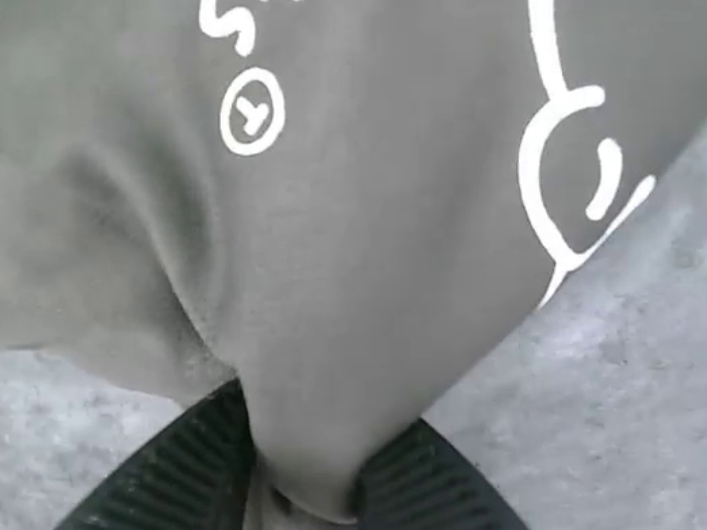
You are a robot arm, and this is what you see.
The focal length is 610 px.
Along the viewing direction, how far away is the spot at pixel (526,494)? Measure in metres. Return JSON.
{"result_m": 0.172}
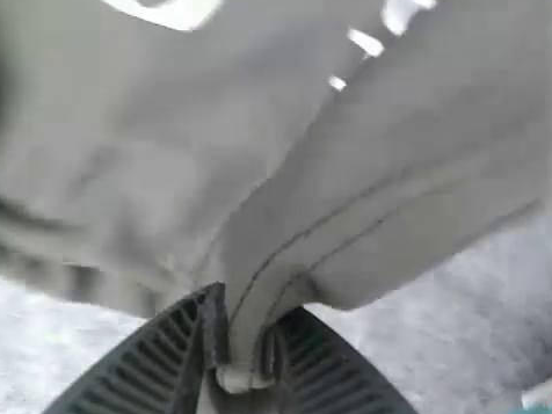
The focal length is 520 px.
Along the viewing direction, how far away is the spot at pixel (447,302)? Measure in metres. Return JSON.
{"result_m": 0.199}
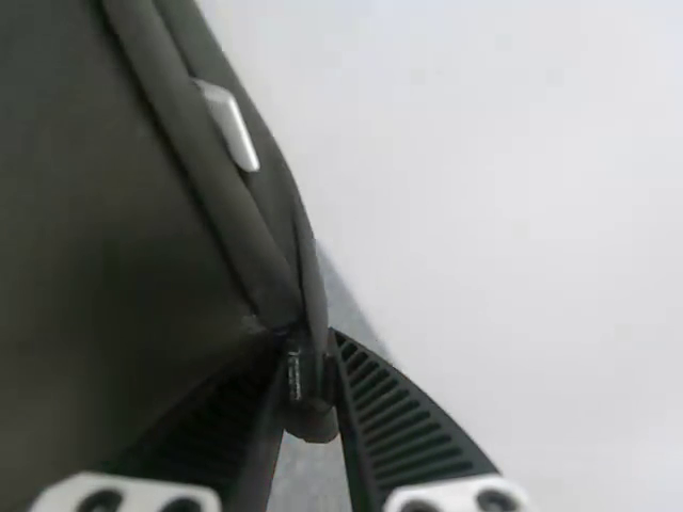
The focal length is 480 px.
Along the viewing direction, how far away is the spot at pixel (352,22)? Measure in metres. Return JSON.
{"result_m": 0.326}
